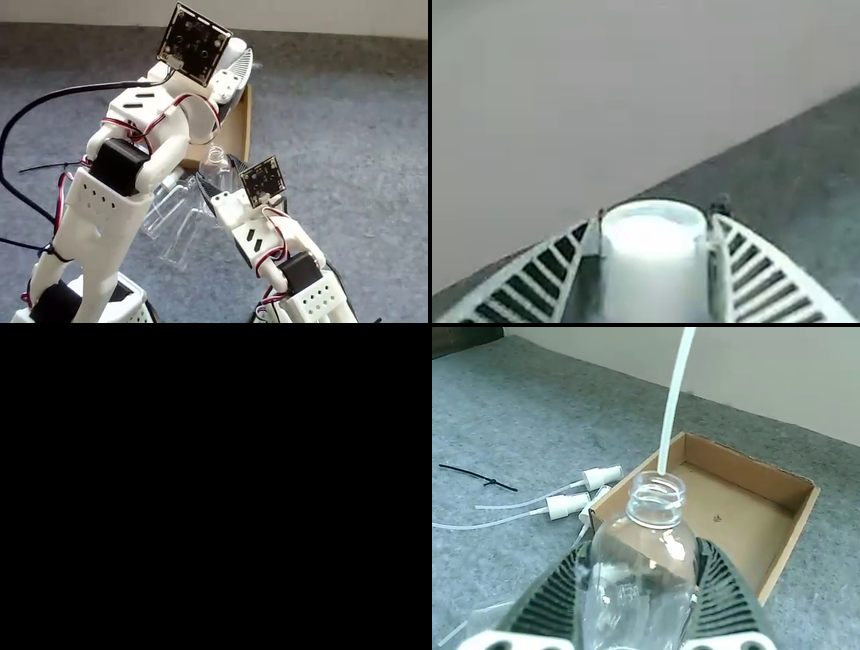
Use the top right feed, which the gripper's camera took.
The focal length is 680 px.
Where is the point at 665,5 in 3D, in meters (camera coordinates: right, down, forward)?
(0.014, -0.110, 0.479)

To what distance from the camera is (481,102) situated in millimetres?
445

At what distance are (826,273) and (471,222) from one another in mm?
251

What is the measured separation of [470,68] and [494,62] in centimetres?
1.6

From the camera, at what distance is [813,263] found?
482 millimetres

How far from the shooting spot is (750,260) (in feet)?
0.390

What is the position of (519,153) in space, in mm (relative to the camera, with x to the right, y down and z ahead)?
(-90, -5, 481)

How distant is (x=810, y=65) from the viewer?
58.9 centimetres

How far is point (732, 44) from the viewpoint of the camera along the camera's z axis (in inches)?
20.87

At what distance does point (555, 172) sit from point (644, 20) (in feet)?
0.424

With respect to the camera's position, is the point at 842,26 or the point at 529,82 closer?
the point at 529,82

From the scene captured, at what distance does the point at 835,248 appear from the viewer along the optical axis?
48.9 centimetres

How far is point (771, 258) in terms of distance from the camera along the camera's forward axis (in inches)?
4.64

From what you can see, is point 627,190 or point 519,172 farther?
point 627,190

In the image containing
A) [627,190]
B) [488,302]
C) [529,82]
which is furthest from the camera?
[627,190]

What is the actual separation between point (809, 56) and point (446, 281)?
1.134ft

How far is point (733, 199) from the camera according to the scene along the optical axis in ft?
1.773

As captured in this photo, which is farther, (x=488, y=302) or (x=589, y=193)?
(x=589, y=193)

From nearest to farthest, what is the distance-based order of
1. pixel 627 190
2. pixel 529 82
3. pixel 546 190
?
1. pixel 529 82
2. pixel 546 190
3. pixel 627 190

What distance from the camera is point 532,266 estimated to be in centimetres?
12.1

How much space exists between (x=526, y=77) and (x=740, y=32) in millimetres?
176

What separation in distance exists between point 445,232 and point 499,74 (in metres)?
0.124

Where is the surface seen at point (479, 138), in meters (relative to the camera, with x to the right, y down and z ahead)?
(-0.112, -0.015, 0.458)
